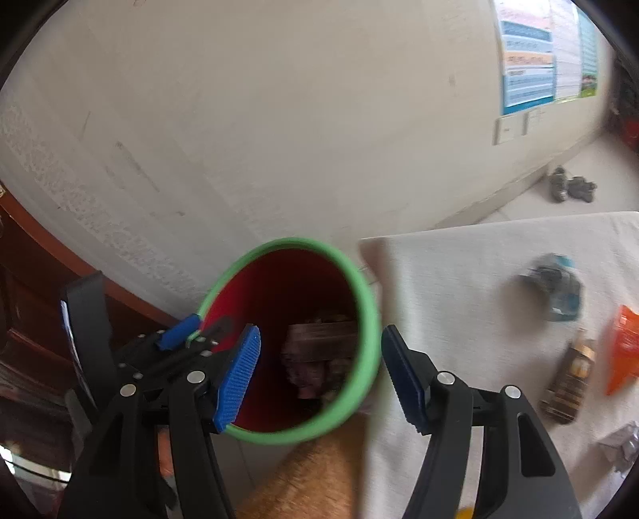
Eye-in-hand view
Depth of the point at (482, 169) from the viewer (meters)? It's roughly 0.555 m from the lens.
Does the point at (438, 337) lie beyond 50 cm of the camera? No
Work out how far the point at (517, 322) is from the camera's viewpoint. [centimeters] 18.6 cm.
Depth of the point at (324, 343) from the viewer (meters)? Around 0.371 m.
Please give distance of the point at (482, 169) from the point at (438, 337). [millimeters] I'd say 608 mm.
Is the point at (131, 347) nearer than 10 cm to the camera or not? No
